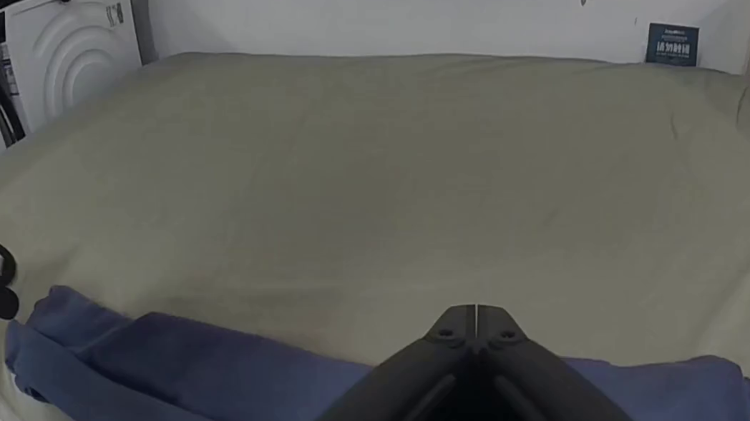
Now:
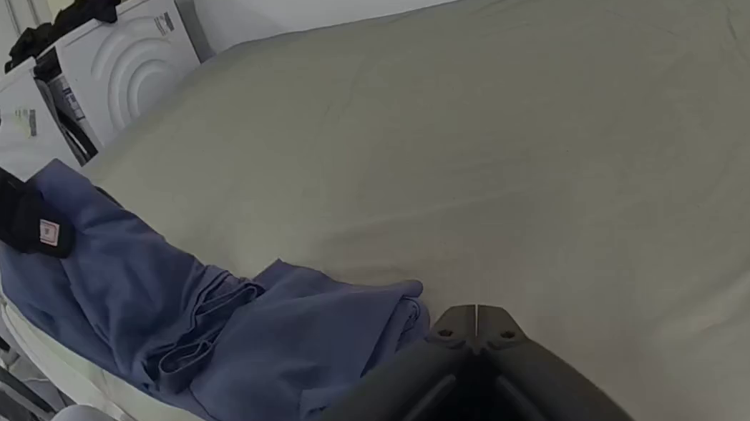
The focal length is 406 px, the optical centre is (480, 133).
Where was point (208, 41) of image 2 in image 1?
[154, 43]
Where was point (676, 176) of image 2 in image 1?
[612, 275]
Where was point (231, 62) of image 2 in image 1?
[174, 71]
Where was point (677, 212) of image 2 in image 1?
[610, 310]
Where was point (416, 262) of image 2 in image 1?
[353, 334]
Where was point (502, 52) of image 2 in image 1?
[450, 121]
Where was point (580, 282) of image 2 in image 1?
hidden
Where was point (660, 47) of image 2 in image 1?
[605, 140]
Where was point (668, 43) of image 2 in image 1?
[613, 136]
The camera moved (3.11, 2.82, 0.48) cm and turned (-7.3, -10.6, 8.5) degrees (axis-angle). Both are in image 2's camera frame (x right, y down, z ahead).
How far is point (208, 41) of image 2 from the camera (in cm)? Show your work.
Match in image 1: (154, 43)
Lens distortion: too large to triangulate
Depth by eye ~ 143.1 cm
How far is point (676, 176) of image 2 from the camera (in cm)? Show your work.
Match in image 1: (612, 275)
Lens distortion: too large to triangulate
Depth by eye ~ 36.2 cm
